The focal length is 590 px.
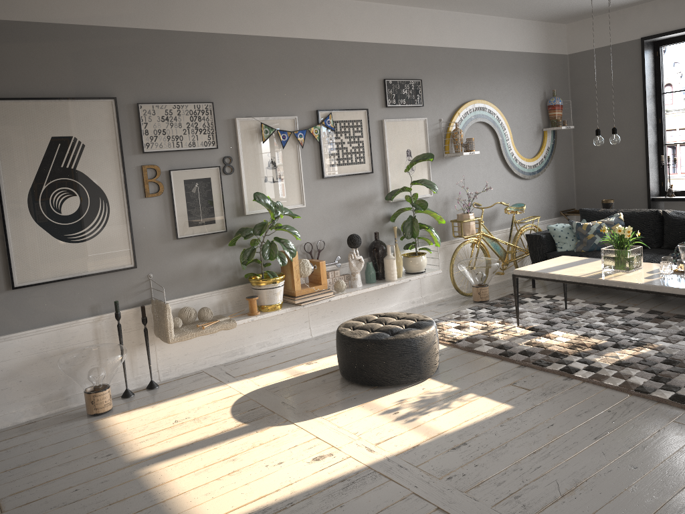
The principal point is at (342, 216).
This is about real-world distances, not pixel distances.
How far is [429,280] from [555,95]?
114 inches

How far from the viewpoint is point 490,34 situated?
6623 mm

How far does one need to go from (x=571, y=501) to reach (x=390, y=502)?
30.4 inches

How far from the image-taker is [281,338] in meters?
5.08

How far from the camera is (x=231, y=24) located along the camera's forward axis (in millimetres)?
4763

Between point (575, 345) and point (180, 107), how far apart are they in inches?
136

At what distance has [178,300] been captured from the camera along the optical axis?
4.53 m

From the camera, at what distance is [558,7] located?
6513mm

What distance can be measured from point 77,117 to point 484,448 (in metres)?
3.33

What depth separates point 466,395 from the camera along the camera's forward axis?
12.2ft

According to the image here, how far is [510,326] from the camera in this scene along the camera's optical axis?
16.4 feet

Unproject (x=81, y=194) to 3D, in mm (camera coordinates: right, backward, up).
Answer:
(-1806, -4102, 153)

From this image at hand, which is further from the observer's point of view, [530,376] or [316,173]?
[316,173]

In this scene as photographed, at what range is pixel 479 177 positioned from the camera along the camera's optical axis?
21.5ft

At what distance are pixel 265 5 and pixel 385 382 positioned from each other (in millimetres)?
3180

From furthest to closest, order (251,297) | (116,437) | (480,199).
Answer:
(480,199) → (251,297) → (116,437)

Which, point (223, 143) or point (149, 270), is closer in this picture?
point (149, 270)

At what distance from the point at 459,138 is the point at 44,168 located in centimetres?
382

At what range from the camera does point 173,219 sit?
451 centimetres

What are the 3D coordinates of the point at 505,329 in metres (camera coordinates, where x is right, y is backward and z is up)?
(1.35, -4.92, -0.94)

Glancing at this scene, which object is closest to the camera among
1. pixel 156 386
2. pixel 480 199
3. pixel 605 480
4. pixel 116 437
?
pixel 605 480

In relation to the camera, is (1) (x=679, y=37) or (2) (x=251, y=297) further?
(1) (x=679, y=37)

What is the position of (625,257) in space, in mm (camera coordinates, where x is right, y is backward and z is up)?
(2113, -4426, -305)
